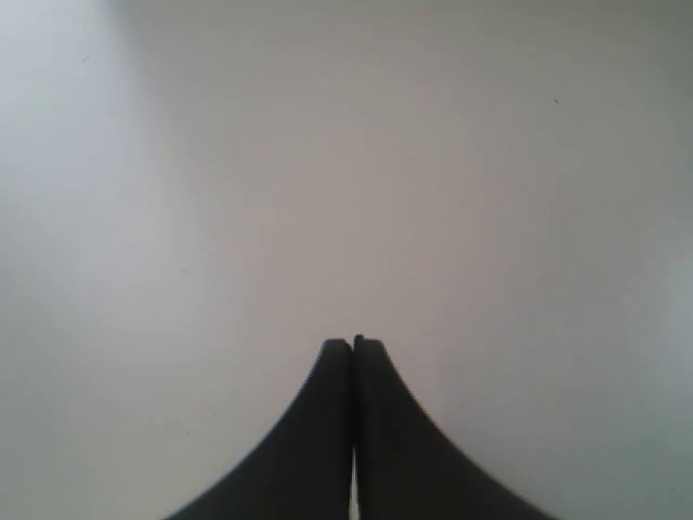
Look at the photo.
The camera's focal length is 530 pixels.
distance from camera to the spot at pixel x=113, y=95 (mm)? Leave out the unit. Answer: 397
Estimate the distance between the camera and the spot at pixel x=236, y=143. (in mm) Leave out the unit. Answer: 357
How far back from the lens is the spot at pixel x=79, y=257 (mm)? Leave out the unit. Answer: 292
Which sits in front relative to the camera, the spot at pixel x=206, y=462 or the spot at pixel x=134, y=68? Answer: spot at pixel x=206, y=462
